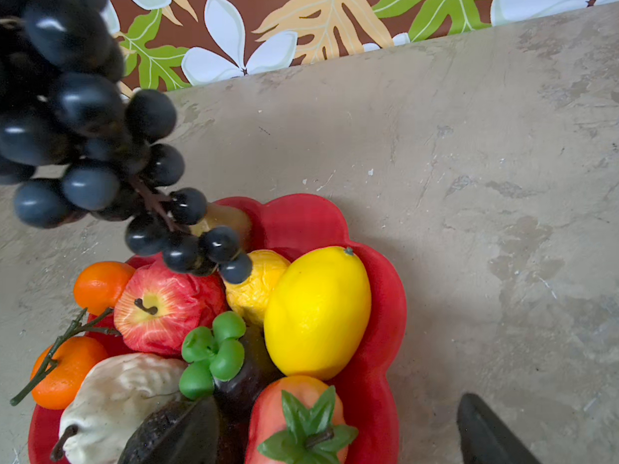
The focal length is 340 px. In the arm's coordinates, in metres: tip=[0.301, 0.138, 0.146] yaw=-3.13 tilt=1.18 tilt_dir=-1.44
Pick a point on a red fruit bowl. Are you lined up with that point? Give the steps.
Red fruit bowl: pixel (379, 393)
Going straight down, the gripper lands at: (382, 459)
Offset right in the image ~ 0.000 m
Offset up in the image ~ 0.027 m
Image right, in the arm's axes = (cos(yaw), sin(yaw)) = (cos(-3.13), sin(-3.13)) = (-1.000, -0.012)
Image up, in the arm's axes = (-sin(yaw), cos(yaw)) = (0.012, -1.000)
Move = offset right * image right + offset up * image up = 0.000 * (-1.000, -0.012) + 0.027 * (0.012, -1.000) = (0.000, -0.027) m
Target = tip + move = (0.301, 0.138) + (0.000, -0.027) = (0.301, 0.111) m
Length of the move = sqrt(0.000**2 + (-0.027)**2) = 0.027 m
Lined up (within 0.02 m)? 0.027 >= 0.02, so no
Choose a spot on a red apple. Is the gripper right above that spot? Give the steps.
Red apple: pixel (162, 309)
Going straight down, the gripper lands at: (382, 459)
Offset right in the image ~ -0.138 m
Offset up in the image ~ 0.084 m
Image right, in the arm's axes = (cos(yaw), sin(yaw)) = (cos(-3.13), sin(-3.13)) = (-1.000, -0.012)
Image up, in the arm's axes = (-sin(yaw), cos(yaw)) = (0.012, -1.000)
Move = offset right * image right + offset up * image up = -0.138 * (-1.000, -0.012) + 0.084 * (0.012, -1.000) = (0.139, -0.082) m
Target = tip + move = (0.301, 0.138) + (0.139, -0.082) = (0.440, 0.056) m
Length of the move = sqrt(0.139**2 + (-0.082)**2) = 0.161 m
Lined up (within 0.02 m)? 0.161 >= 0.02, so no
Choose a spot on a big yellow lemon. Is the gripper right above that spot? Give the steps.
Big yellow lemon: pixel (318, 309)
Going straight down, the gripper lands at: (382, 459)
Offset right in the image ~ -0.027 m
Offset up in the image ~ 0.066 m
Image right, in the arm's axes = (cos(yaw), sin(yaw)) = (cos(-3.13), sin(-3.13)) = (-1.000, -0.012)
Image up, in the arm's axes = (-sin(yaw), cos(yaw)) = (0.012, -1.000)
Move = offset right * image right + offset up * image up = -0.027 * (-1.000, -0.012) + 0.066 * (0.012, -1.000) = (0.028, -0.066) m
Target = tip + move = (0.301, 0.138) + (0.028, -0.066) = (0.329, 0.072) m
Length of the move = sqrt(0.028**2 + (-0.066)**2) = 0.072 m
Lined up (within 0.02 m)? 0.072 >= 0.02, so no
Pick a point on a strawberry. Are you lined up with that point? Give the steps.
Strawberry: pixel (297, 448)
Going straight down, the gripper lands at: (382, 459)
Offset right in the image ~ -0.038 m
Offset up in the image ~ 0.003 m
Image right, in the arm's axes = (cos(yaw), sin(yaw)) = (cos(-3.13), sin(-3.13)) = (-1.000, -0.012)
Image up, in the arm's axes = (-sin(yaw), cos(yaw)) = (0.012, -1.000)
Move = offset right * image right + offset up * image up = -0.038 * (-1.000, -0.012) + 0.003 * (0.012, -1.000) = (0.038, -0.003) m
Target = tip + move = (0.301, 0.138) + (0.038, -0.003) = (0.339, 0.135) m
Length of the move = sqrt(0.038**2 + (-0.003)**2) = 0.038 m
Lined up (within 0.02 m)? 0.038 >= 0.02, so no
